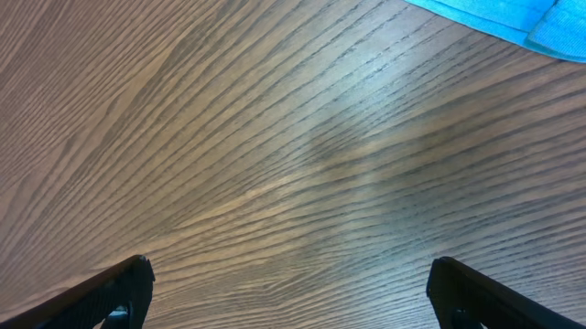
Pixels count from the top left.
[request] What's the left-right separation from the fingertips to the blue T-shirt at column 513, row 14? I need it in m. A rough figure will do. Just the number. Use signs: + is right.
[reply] 0.11
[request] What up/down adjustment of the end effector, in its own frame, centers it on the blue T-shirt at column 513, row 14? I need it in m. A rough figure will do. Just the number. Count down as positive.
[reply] -0.08
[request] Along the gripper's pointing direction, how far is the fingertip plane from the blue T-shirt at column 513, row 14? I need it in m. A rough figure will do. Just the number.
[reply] 0.09
